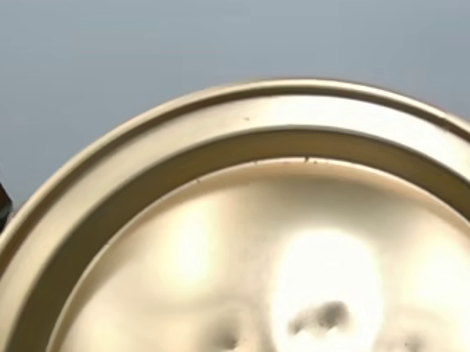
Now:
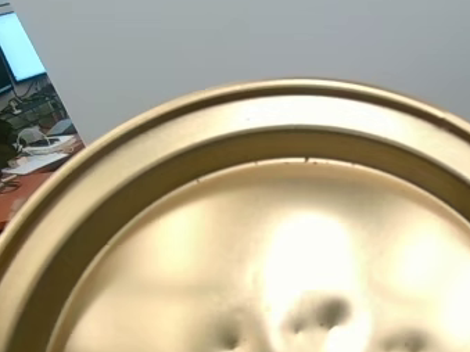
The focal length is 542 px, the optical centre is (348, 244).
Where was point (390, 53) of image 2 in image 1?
[333, 74]
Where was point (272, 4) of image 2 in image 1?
[198, 11]
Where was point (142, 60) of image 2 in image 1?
[45, 63]
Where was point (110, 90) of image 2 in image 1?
[8, 95]
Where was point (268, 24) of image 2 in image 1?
[193, 32]
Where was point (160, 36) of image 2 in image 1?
[65, 37]
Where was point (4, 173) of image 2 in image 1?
out of view
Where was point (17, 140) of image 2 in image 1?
out of view
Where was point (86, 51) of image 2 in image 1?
out of view
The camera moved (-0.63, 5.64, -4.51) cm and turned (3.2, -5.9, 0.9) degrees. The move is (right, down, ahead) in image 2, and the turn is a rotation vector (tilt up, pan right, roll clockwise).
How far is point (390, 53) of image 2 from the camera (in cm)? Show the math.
In image 1: (333, 74)
Lens distortion: small
With the camera's turn undone = (333, 74) rotated by (-3.2, 5.9, -0.9) degrees = (386, 106)
Disparity in y = 106 − 53 = 53 px
Pixels from centre = 106 − 244 = -138 px
Depth = (focal length × move down − pixels from centre × move ahead) / disparity = (542 × 5.64 − (-138) × (-4.51)) / 53 = (3056.88 − 622.38) / 53 = 2434.5 / 53 = 45.9 cm
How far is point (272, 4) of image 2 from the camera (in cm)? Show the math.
In image 1: (198, 11)
Lens distortion: small
With the camera's turn undone = (198, 11) rotated by (-3.2, 5.9, -0.9) degrees = (256, 53)
Disparity in y = 53 − 4 = 49 px
Pixels from centre = 53 − 244 = -191 px
Depth = (focal length × move down − pixels from centre × move ahead) / disparity = (542 × 5.64 − (-191) × (-4.51)) / 49 = (3056.88 − 861.41) / 49 = 2195.47 / 49 = 44.8 cm
